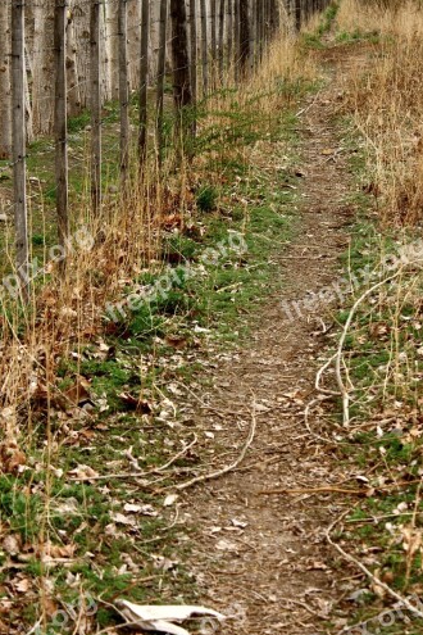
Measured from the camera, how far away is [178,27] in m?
9.66

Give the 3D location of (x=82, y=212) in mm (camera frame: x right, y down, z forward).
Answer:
(-919, -750, 6800)

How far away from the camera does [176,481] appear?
189 inches

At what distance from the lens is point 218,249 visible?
26.7ft

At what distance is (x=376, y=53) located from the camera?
17.6 meters

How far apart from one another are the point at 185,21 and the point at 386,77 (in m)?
4.67

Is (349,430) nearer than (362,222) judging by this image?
Yes

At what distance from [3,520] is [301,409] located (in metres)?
2.10

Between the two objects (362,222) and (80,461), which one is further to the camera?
(362,222)

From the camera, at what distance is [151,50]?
701 inches

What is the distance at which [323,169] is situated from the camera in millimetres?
11496

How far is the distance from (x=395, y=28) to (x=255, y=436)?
53.8ft

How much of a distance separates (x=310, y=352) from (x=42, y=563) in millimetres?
3159

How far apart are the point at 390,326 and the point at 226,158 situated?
4.04 m

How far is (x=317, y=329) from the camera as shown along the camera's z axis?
6749 mm

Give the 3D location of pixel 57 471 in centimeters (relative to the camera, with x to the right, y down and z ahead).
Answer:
(-74, 74, 458)

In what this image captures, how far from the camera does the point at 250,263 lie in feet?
26.4

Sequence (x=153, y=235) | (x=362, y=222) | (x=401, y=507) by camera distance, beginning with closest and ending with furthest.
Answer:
1. (x=401, y=507)
2. (x=153, y=235)
3. (x=362, y=222)

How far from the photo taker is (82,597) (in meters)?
3.60

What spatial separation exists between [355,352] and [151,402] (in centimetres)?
143

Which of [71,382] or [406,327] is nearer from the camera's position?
[71,382]

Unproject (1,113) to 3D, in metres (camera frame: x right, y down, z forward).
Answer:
(-2.25, -2.19, 10.24)

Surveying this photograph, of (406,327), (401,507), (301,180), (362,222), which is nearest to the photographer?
(401,507)
